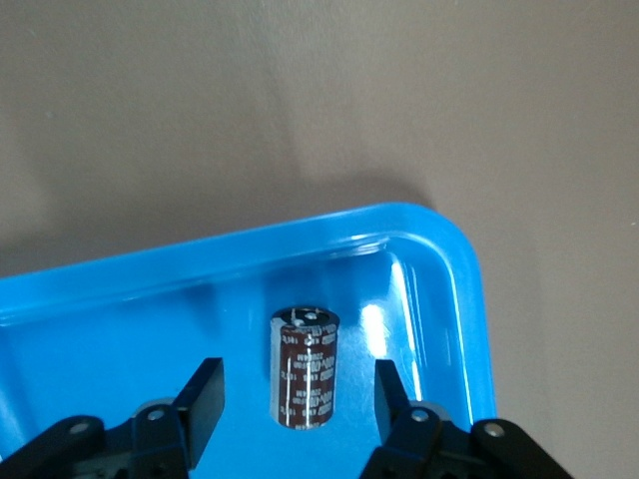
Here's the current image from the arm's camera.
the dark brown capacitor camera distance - 16.1 centimetres.
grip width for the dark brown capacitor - 2.7 centimetres.
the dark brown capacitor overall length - 5.3 centimetres.
